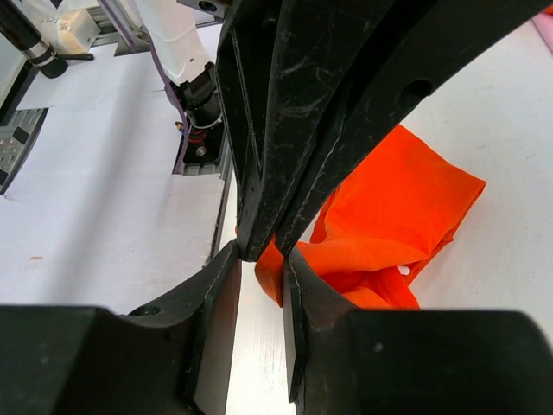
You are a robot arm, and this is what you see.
* **the t-shirt at (407, 199) z-depth:** 0.431 m.
* **the spot at pixel (246, 279) distance from lens:** 0.482 m.
* **nearer the camera, the spot at pixel (77, 303) or the spot at pixel (308, 147):** The spot at pixel (308, 147).
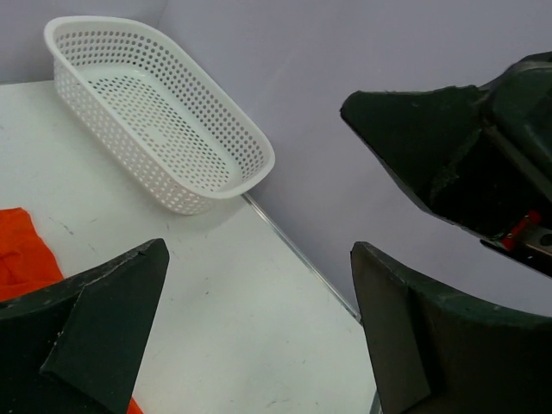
* **the spot at pixel (178, 101) z-depth:** 0.640 m.
* **the spot at pixel (300, 40) distance from lens:** 0.525 m.
* **nearer the camera, the spot at pixel (133, 95) or the spot at pixel (186, 261):** The spot at pixel (186, 261).
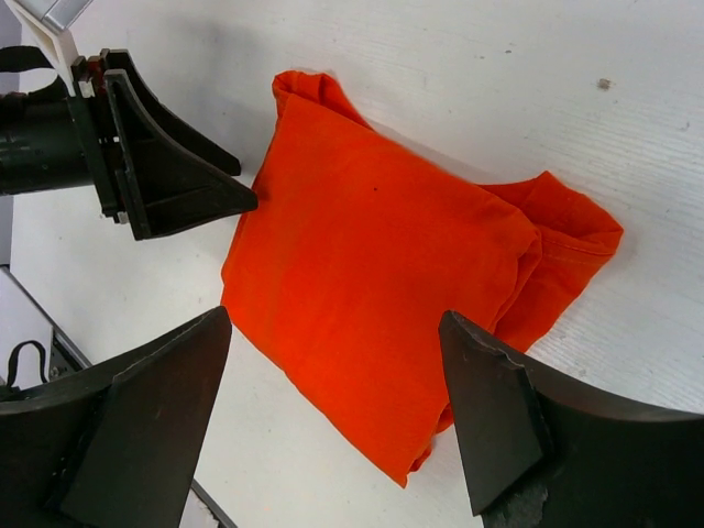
* **the spot at pixel (134, 309) z-depth:** 0.507 m.
* **the shirt at (375, 275) distance from lens:** 0.284 m.
* **nearer the camera, the spot at pixel (220, 63) or the spot at pixel (514, 370):** The spot at pixel (514, 370).
